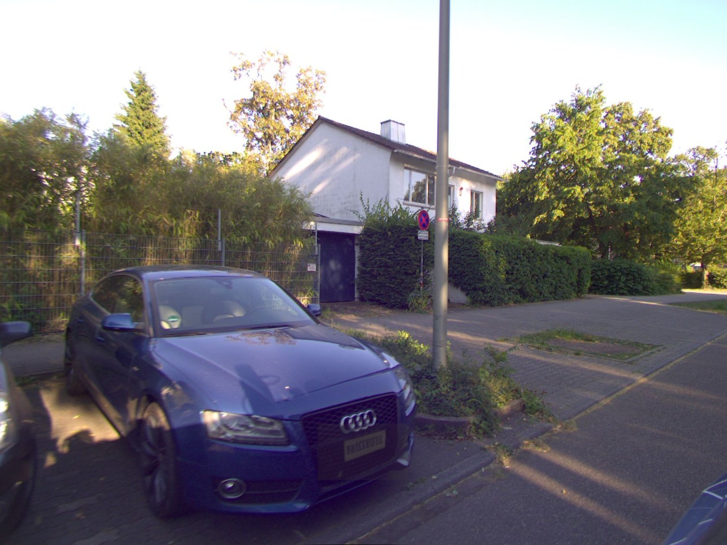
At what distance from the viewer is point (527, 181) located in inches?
1351

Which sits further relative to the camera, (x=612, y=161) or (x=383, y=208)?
(x=612, y=161)

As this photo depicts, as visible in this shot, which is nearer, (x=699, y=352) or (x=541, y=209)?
(x=699, y=352)

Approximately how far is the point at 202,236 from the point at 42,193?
3.00 metres

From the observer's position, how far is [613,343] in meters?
8.69

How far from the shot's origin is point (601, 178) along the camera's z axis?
2685cm

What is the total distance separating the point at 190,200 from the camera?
897 cm

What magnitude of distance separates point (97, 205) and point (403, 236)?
8.26 meters

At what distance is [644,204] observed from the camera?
25.9 metres

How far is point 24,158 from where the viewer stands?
6.59m

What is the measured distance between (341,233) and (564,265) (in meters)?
10.4

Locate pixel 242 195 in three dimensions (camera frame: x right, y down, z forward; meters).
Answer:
(-2.71, -1.67, 10.06)

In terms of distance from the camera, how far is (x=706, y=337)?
31.9ft

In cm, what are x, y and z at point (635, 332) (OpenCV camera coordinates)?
(609, 128, 1023)

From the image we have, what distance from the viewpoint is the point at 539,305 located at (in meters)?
15.5

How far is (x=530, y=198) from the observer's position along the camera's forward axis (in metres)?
34.5

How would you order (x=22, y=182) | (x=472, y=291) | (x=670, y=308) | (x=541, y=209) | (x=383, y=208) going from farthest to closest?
1. (x=541, y=209)
2. (x=670, y=308)
3. (x=472, y=291)
4. (x=383, y=208)
5. (x=22, y=182)

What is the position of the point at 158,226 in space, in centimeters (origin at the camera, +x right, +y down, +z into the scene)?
(-398, -86, 870)

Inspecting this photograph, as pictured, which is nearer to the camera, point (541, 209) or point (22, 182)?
point (22, 182)

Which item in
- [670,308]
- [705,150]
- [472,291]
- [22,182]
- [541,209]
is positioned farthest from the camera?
[705,150]

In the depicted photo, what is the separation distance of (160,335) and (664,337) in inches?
385

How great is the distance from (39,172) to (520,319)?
10831 mm

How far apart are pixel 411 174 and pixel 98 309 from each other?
16.7 m
